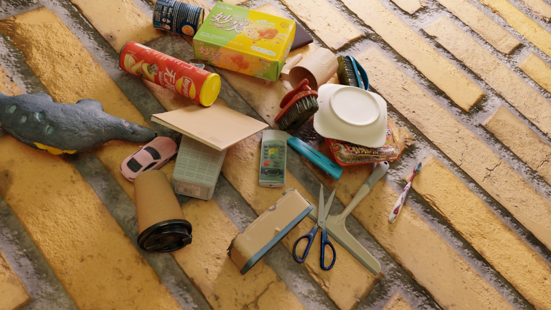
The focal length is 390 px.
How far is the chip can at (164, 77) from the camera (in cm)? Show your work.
Edges: (119, 54), (218, 93)
Real span across the view ≈ 22.7 cm
Span in pixels = √((218 − 119)² + (93 − 54)²) = 106 px
Distance = focal length × real span ÷ span in pixels = 390 × 22.7 ÷ 106 = 83.5 cm
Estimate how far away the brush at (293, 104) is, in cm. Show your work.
Edges: (279, 127), (316, 91)
Real span across the view ≈ 11.3 cm
Span in pixels = √((316 − 279)² + (127 − 91)²) = 52 px
Distance = focal length × real span ÷ span in pixels = 390 × 11.3 ÷ 52 = 84.8 cm
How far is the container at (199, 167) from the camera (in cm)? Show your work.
Edges: (203, 143), (187, 195)
Real span across the view ≈ 10.5 cm
Span in pixels = √((203 − 187)² + (195 − 143)²) = 54 px
Distance = focal length × real span ÷ span in pixels = 390 × 10.5 ÷ 54 = 75.8 cm
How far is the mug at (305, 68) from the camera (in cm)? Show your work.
Edges: (282, 70), (337, 69)
Real span across the view ≈ 13.7 cm
Span in pixels = √((337 − 282)² + (70 − 69)²) = 55 px
Distance = focal length × real span ÷ span in pixels = 390 × 13.7 ÷ 55 = 97.1 cm
